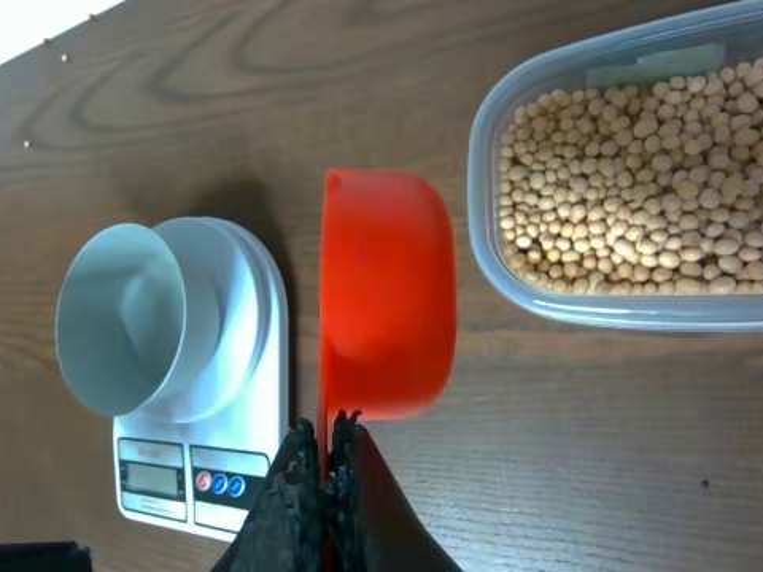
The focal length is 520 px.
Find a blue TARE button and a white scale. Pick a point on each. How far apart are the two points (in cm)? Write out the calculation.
Blue TARE button: at (218, 485), depth ≈ 34.4 cm
White scale: at (197, 442), depth ≈ 35.3 cm
Offset in the image plane ≈ 3.0 cm
Depth offset = 35.3 - 34.4 = 0.9 cm
Straight-line distance = sqrt(offset in the image plane^2 + depth offset^2) = sqrt(3.0^2 + 0.9^2) = 3.1 cm
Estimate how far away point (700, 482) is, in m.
0.233
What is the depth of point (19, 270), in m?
0.523
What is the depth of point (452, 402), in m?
0.293
